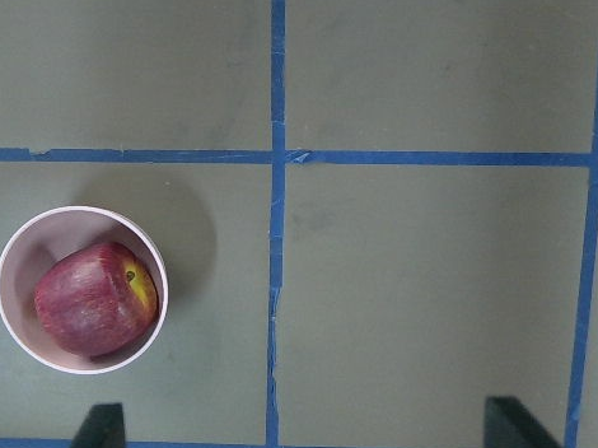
[request] Robot self-check: advance 0.31 m in gripper direction; still short of the apple at (97,295)?
[reply] nope
[request] Robot self-check: advance 0.1 m in gripper direction; still short of the bowl at (57,232)?
[reply] yep
[request] How far is the bowl at (57,232) from the tool's pointing line, up or down, in the wrist camera image?
[reply] 0.005 m up
[request] how far left-right is the apple at (97,295) relative to the hand
[reply] 0.119 m left
[request] In which lateral direction, left or right, does the bowl at (57,232) sit relative to the gripper?
[reply] left
